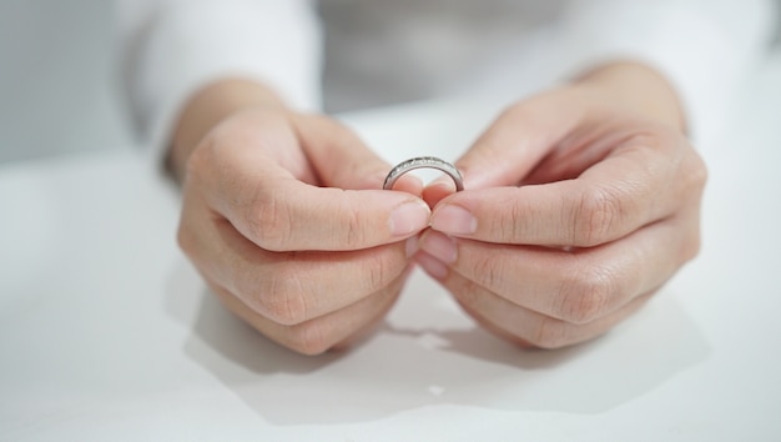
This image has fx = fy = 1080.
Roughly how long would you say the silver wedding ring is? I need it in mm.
About 18 millimeters, I think.

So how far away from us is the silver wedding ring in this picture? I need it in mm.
Its depth is about 281 millimeters.

